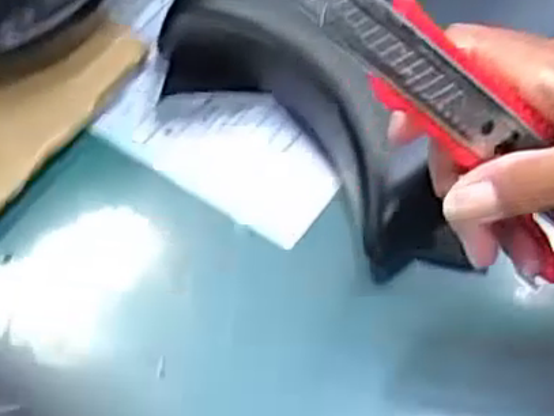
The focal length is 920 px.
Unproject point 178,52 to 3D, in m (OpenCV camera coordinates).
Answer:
(-0.050, -0.079, 0.472)

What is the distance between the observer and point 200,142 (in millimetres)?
475

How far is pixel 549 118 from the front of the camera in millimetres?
325

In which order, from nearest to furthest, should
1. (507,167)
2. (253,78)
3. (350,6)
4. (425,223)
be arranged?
(350,6), (507,167), (425,223), (253,78)

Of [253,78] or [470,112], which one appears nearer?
[470,112]

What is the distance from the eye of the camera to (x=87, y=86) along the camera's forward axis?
1.582 feet

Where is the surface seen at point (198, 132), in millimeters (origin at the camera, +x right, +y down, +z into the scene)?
(-40, -39, 475)

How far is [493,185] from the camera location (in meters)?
0.306

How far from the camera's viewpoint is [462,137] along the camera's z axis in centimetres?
31.3

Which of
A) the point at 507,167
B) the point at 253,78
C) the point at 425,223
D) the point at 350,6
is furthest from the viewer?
the point at 253,78

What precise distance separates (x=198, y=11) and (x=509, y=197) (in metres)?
0.218

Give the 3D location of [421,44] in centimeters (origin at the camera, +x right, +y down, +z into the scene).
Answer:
(4.6, -5.3, 29.6)

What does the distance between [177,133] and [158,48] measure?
46 mm

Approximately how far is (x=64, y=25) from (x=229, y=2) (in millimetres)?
81

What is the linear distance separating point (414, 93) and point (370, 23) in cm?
2.8

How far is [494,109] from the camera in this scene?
1.035 ft

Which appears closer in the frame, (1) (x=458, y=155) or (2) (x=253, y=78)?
(1) (x=458, y=155)

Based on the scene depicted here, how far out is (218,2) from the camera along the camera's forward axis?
0.466 metres

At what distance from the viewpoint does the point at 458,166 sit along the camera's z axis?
1.062 ft

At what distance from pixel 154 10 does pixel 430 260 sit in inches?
8.54

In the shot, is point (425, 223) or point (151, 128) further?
point (151, 128)

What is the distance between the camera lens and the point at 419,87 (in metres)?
0.299
